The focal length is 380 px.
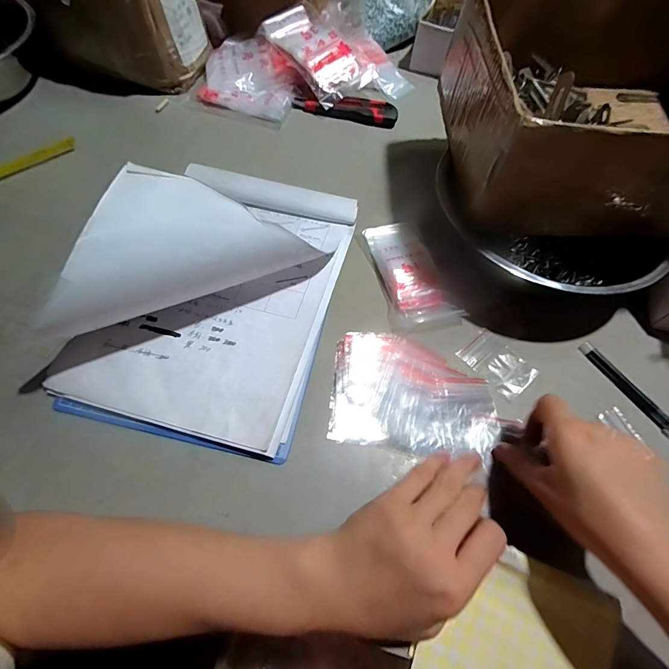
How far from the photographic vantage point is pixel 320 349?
37.5 cm

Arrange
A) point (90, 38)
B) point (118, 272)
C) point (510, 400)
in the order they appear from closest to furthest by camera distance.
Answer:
point (118, 272) → point (510, 400) → point (90, 38)

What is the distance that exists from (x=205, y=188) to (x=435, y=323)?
10.03 inches

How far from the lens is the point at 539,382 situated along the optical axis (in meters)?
0.38

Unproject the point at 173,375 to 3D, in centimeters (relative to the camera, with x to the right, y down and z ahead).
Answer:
(-14.7, 3.7, 34.4)

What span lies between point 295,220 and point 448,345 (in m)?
0.23

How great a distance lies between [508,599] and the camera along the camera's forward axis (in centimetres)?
27.5

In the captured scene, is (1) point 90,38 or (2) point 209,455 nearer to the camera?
(2) point 209,455

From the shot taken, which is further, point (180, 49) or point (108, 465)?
point (180, 49)

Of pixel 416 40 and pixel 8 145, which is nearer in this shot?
pixel 8 145

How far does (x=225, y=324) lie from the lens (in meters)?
0.38

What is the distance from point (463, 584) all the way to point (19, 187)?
62.6 centimetres

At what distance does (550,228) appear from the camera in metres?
0.37

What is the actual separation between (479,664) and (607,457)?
16.9 cm

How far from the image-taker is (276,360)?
0.36 metres

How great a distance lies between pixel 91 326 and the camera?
0.31m

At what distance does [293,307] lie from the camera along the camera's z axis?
1.278 ft

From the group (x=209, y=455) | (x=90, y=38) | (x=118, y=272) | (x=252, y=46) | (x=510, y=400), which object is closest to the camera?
(x=118, y=272)

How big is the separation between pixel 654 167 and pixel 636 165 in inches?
0.60

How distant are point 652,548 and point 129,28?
28.60 inches

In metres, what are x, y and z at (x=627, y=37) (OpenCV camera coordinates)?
(0.340, -0.344, 0.438)

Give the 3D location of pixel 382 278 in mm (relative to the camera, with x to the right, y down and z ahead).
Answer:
(53, -62, 419)

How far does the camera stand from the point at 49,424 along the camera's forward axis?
1.070 ft
